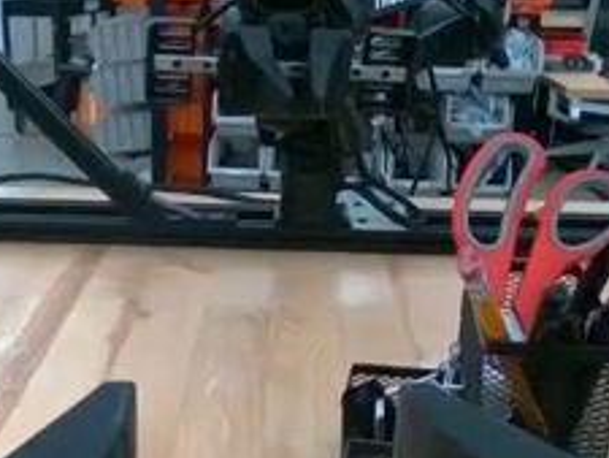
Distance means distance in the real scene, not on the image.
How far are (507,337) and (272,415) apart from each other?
0.573 feet

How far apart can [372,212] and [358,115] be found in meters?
0.170

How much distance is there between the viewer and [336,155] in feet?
2.440

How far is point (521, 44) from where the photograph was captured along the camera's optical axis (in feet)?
7.295

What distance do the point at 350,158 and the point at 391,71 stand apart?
13.4 centimetres

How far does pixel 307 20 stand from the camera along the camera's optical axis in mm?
605

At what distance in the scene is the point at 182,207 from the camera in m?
0.758

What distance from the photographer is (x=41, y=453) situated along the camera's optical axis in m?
0.079

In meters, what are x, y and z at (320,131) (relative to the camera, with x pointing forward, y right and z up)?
(0.739, 0.010, 0.080)

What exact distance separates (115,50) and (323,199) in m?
1.948

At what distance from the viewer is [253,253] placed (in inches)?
29.34

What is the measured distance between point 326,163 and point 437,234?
0.109 metres

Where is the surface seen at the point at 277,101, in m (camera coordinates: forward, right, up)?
(0.549, -0.019, 0.078)

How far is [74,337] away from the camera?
565 millimetres

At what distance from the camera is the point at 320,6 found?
61.1cm

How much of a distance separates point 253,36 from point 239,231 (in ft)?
0.719

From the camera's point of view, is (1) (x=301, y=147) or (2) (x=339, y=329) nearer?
(2) (x=339, y=329)

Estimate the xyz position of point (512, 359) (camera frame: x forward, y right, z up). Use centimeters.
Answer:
(34.6, 7.8, -5.0)

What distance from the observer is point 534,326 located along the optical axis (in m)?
0.353
